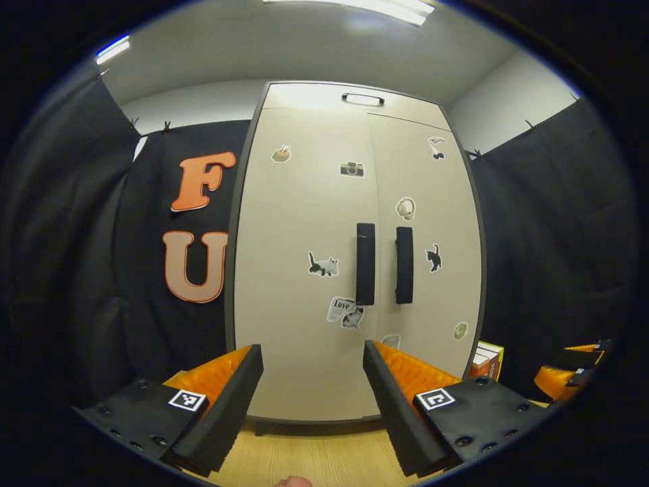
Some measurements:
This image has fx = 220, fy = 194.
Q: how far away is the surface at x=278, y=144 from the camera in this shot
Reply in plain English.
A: About 396 mm.
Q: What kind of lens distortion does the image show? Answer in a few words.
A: Fisheye distortion with dark corners
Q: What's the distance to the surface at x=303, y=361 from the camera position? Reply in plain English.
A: I'd estimate 330 mm.
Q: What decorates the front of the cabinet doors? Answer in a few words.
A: Small scattered stickers, including cats
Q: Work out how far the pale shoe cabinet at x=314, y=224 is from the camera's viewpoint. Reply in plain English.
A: The camera is 372 mm from the pale shoe cabinet at x=314, y=224.
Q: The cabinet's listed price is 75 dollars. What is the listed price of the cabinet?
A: The cabinet's listed price is 75 dollars.
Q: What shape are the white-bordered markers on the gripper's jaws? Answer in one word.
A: Square
